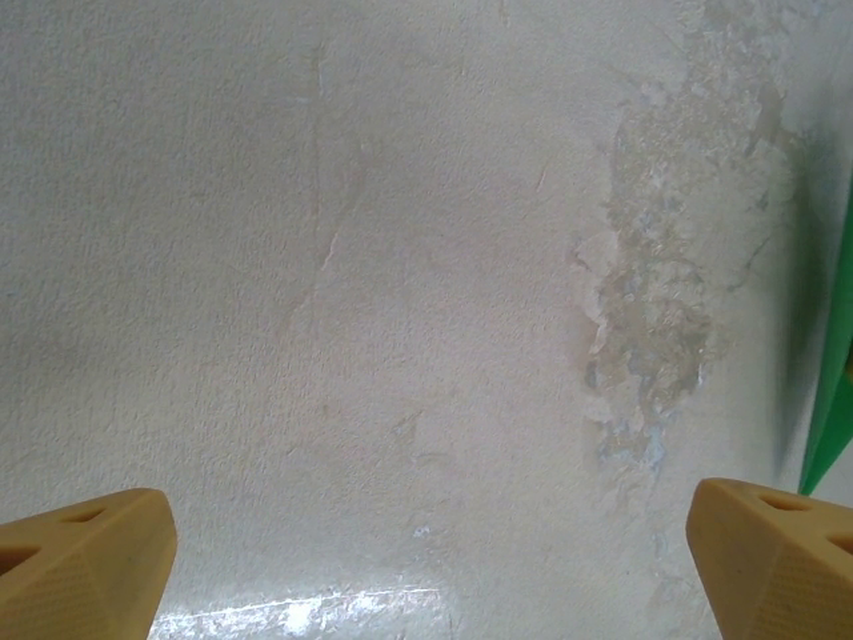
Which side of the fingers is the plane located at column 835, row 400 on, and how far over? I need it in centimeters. Right: 20.4 centimeters
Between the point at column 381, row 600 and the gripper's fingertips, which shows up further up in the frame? The gripper's fingertips
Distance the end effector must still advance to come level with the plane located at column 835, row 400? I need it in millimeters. Approx. 144 millimeters
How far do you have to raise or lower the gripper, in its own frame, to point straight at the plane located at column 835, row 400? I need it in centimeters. Down: 7.8 centimeters
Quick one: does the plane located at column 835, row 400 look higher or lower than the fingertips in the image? Higher
